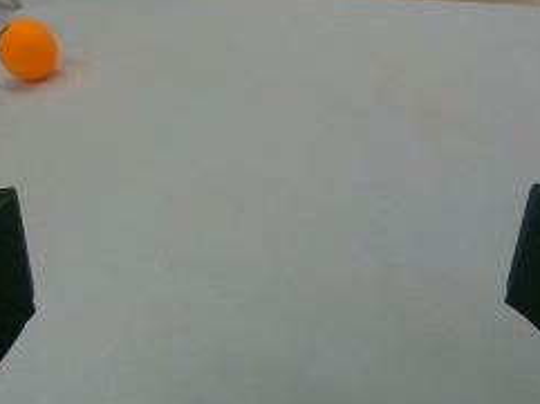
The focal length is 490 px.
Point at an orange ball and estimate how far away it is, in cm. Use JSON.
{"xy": [25, 46], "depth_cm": 32.5}
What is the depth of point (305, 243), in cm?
19.4
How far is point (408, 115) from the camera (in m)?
0.259
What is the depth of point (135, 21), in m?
0.426
